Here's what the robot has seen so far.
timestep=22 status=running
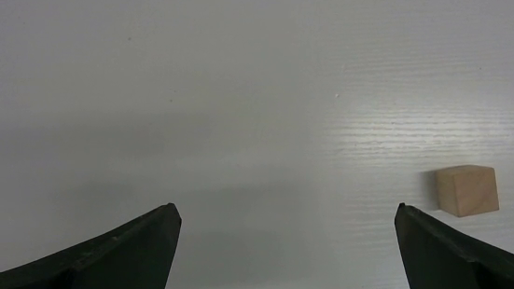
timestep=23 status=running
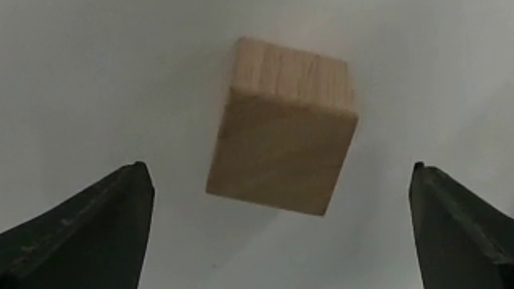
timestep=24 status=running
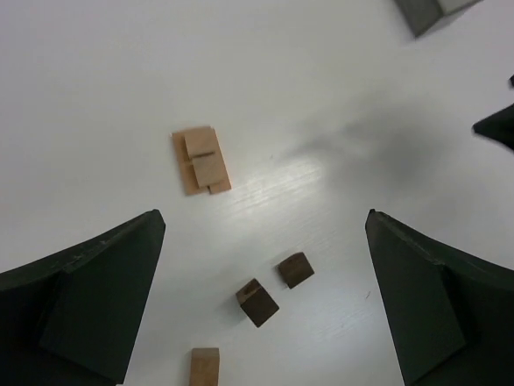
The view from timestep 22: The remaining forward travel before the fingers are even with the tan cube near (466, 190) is 6 cm.
